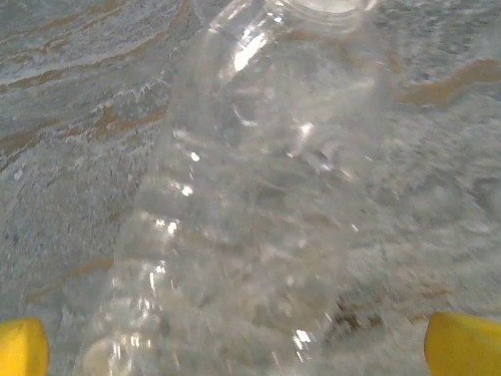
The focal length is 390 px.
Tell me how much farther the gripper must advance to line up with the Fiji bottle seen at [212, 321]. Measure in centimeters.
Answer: 3.1
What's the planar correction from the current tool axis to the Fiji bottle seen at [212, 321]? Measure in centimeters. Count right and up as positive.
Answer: (-0.8, -2.5)
